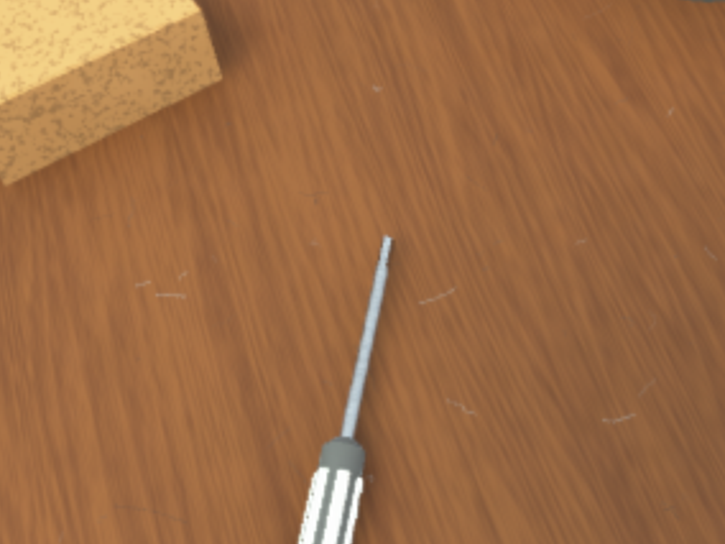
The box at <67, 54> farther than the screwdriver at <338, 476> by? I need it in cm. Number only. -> 5.7
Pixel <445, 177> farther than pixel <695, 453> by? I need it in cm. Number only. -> 5.4
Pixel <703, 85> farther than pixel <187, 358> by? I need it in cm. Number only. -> 3.8
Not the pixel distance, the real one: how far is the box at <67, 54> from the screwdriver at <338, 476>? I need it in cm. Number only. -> 14.2
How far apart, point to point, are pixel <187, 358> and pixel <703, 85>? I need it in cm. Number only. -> 18.1
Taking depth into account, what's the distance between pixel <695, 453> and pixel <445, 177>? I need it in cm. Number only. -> 11.0
